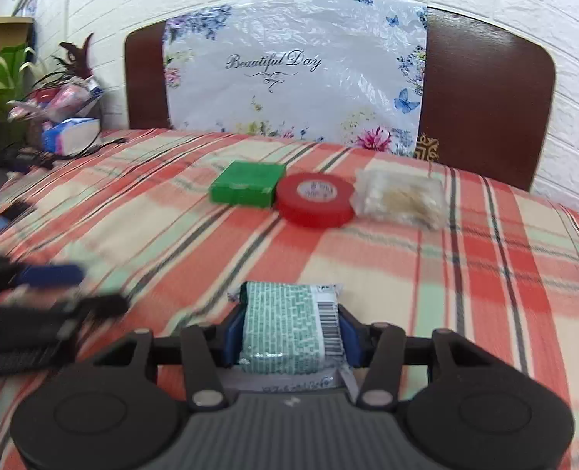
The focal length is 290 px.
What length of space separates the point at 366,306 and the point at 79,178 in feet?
1.364

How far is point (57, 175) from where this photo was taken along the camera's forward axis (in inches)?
14.08

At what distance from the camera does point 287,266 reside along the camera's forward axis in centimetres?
19.1

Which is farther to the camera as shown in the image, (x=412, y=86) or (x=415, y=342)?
(x=412, y=86)

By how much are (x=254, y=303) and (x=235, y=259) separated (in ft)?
0.250

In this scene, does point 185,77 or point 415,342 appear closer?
point 415,342

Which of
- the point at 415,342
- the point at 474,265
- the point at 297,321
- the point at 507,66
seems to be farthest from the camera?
the point at 507,66

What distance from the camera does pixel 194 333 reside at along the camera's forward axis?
0.282 feet

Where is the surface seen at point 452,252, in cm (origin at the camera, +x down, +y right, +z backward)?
(1.3, 13.2, -20.6)

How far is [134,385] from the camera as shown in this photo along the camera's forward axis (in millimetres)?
53

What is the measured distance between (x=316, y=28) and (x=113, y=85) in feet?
1.793

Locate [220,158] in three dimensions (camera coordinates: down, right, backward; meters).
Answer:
(-0.098, -0.087, -0.350)

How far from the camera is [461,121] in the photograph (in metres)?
0.332

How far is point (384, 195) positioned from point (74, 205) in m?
0.339

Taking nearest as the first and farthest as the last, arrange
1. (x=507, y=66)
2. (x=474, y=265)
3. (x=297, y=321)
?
(x=297, y=321) → (x=474, y=265) → (x=507, y=66)

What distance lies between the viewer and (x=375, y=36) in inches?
12.59

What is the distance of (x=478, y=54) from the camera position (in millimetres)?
270

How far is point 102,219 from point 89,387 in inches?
9.58

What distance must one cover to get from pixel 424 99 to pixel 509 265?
0.865 feet

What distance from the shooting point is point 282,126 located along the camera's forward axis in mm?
453

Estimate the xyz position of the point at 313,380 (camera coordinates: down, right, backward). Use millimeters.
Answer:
(56, 9, -101)

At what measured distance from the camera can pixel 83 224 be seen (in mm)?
235

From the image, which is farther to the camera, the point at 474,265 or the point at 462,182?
the point at 462,182
